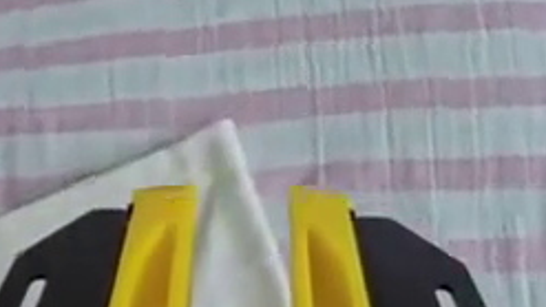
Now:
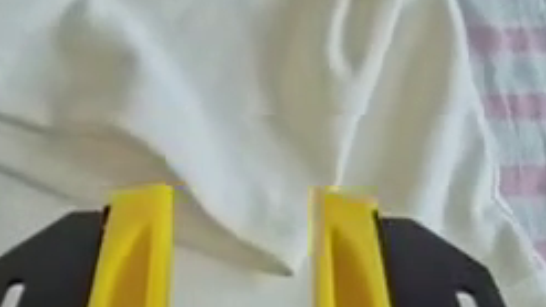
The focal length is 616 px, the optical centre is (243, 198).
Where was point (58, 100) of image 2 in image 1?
out of view
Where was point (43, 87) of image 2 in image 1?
out of view
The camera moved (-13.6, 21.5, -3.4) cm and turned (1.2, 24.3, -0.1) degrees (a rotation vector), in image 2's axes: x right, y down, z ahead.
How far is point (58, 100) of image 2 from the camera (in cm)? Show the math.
Match in image 1: out of view, so can't triangulate
Depth ≈ 21.9 cm
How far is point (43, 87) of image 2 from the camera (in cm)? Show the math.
Match in image 1: out of view, so can't triangulate
Depth ≈ 21.9 cm
